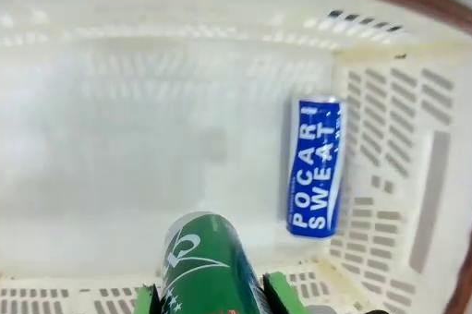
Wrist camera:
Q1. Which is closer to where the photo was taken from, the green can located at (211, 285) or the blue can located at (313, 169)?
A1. green can

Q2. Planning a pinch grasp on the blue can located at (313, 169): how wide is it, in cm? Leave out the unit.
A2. 5

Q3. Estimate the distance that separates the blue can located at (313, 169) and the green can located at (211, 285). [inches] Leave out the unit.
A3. 8

